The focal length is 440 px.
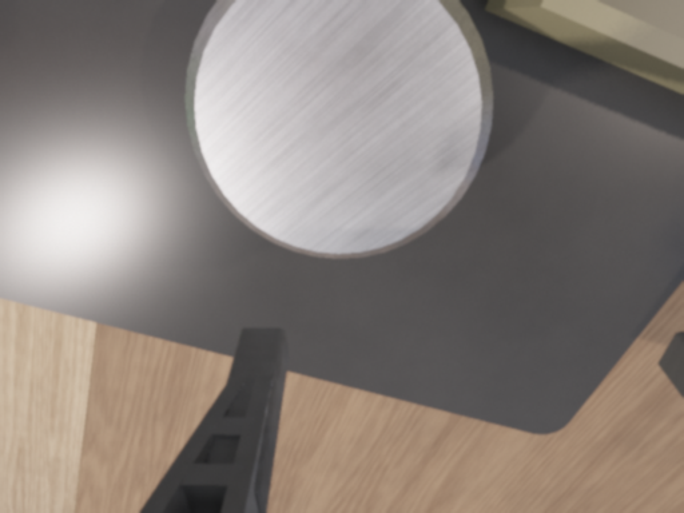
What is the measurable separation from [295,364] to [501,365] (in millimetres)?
95

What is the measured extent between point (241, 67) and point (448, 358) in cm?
14.9

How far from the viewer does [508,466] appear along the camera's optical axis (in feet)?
0.779

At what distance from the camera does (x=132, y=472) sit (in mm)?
252

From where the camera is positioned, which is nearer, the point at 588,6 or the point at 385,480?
the point at 588,6

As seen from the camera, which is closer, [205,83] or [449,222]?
[205,83]

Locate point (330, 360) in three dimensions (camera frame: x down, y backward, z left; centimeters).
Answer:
(4.8, -20.5, 0.5)

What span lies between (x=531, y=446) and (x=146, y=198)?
21.9 cm

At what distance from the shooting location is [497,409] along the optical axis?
0.216m

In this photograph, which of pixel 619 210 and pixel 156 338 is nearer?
pixel 619 210

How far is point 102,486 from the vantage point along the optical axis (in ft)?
0.853

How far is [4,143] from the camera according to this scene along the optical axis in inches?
6.37

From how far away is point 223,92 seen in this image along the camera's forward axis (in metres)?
0.117

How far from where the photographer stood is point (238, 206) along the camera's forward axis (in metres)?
0.132

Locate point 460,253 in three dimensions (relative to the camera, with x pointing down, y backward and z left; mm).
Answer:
(-1, -176, -47)

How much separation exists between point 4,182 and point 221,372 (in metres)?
0.118

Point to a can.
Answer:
(339, 118)

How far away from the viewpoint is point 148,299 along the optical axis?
0.193 meters
